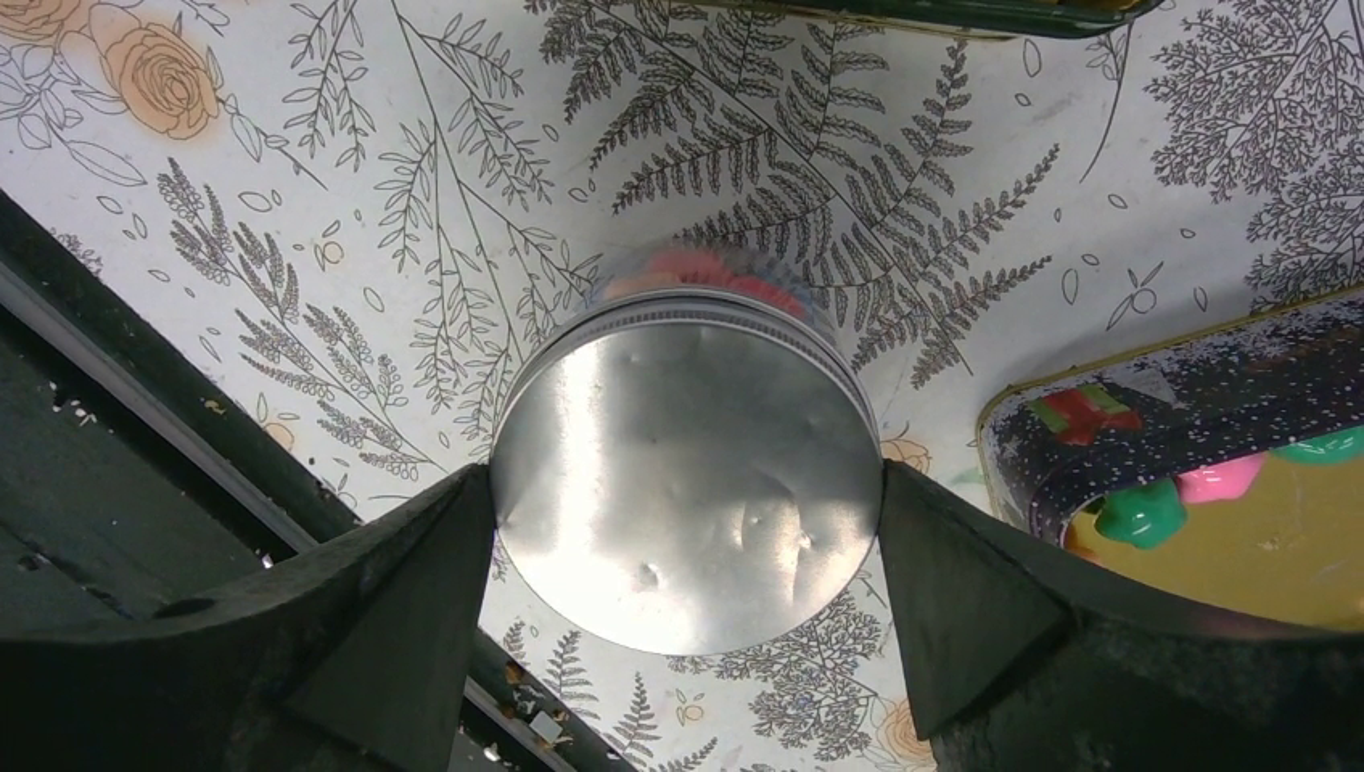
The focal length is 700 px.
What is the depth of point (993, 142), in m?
0.174
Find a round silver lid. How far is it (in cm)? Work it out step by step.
Position in the image: (689, 459)
Edges: (492, 463), (879, 501)
Span in the image = √((879 - 492)² + (501 - 463)²) = 389 px
Physical span ≈ 7.7 cm
Distance = focal length · physical span / span in the image = 700 · 7.7 / 389 = 13.9 cm
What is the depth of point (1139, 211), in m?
0.179
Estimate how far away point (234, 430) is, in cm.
22.4
